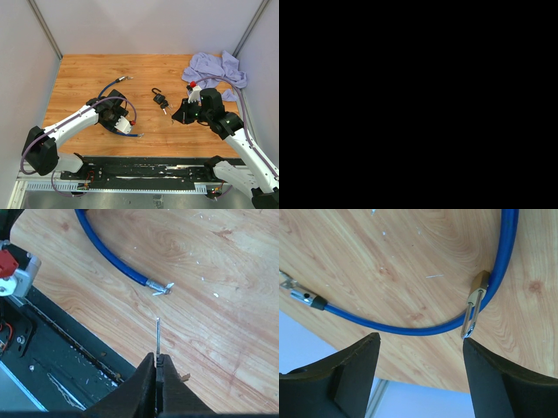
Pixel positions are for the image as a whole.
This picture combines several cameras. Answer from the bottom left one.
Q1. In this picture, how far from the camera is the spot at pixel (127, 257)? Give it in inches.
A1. about 16.6in

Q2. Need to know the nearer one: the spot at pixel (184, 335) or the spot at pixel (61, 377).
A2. the spot at pixel (184, 335)

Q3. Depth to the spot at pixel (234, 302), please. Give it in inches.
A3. about 13.1in

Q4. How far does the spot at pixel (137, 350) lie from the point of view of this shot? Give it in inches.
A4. about 16.1in

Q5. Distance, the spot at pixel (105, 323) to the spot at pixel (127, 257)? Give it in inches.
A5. about 3.8in

